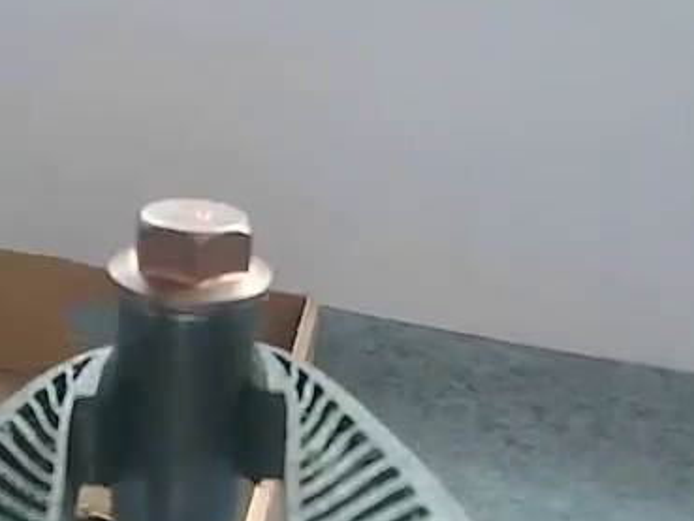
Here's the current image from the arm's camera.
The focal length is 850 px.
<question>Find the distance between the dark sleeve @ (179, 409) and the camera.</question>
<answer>The camera is 109 mm from the dark sleeve @ (179, 409).</answer>
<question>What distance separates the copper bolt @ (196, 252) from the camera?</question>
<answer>Approximately 105 mm.</answer>
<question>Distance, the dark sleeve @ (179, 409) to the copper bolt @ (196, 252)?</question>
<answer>It comes to 20 mm.</answer>
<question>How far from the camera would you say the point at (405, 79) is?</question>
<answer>Its depth is about 434 mm.</answer>
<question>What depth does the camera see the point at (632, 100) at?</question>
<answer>Roughly 423 mm from the viewpoint.</answer>
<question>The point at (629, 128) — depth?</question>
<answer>Somewhere near 429 mm.</answer>
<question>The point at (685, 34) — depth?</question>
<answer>Around 406 mm.</answer>
